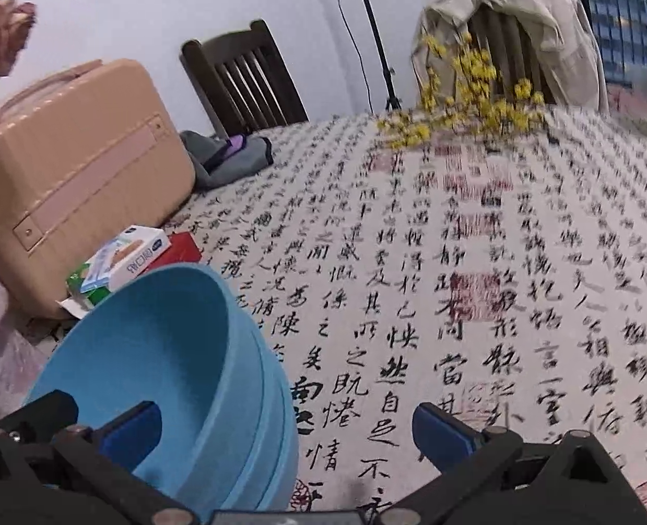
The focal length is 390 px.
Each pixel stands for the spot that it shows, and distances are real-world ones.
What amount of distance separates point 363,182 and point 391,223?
10.4cm

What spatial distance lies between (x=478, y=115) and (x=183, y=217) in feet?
1.431

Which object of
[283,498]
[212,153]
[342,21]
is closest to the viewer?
[283,498]

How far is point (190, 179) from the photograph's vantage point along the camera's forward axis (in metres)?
0.542

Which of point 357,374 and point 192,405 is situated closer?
point 192,405

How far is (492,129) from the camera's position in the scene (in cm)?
51.2

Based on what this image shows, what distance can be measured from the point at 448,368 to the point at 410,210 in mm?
194

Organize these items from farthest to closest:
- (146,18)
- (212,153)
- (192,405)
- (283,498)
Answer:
(146,18)
(212,153)
(192,405)
(283,498)

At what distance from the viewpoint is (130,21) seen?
63.1cm

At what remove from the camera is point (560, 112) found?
20.99 inches

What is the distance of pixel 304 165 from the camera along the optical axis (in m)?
0.550

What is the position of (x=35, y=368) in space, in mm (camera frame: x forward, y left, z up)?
(283, 271, -92)

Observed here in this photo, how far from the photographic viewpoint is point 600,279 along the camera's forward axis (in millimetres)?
253

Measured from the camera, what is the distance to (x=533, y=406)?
0.194 m

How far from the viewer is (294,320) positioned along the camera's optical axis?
0.989 ft

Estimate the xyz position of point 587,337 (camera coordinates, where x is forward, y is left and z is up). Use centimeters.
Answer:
(21.8, -18.3, -4.4)

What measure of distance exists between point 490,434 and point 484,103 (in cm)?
50.7

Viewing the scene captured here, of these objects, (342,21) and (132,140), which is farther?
(342,21)

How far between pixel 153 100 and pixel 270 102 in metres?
0.643

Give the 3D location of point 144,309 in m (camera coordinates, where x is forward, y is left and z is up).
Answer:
(0.197, 0.098, -0.024)

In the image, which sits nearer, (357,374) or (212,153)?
(357,374)

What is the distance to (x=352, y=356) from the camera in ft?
0.854

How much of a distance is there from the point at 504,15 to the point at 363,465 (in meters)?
1.290
